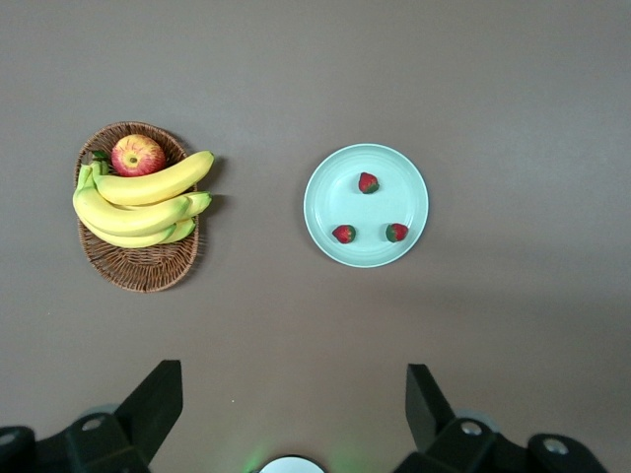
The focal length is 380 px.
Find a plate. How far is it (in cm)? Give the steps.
Location: (336, 202)
Endpoints: (304, 205), (428, 205)
Size in the image = 428 - 304 = 124 px
Physical size ≈ 19.8 cm
Depth = focal length × physical size / size in the image = 380 × 19.8 / 124 = 60.7 cm
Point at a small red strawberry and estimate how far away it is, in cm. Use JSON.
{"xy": [345, 234], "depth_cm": 61.3}
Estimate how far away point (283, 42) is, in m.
0.597
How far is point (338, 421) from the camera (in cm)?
70.3
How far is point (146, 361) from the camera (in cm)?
70.1
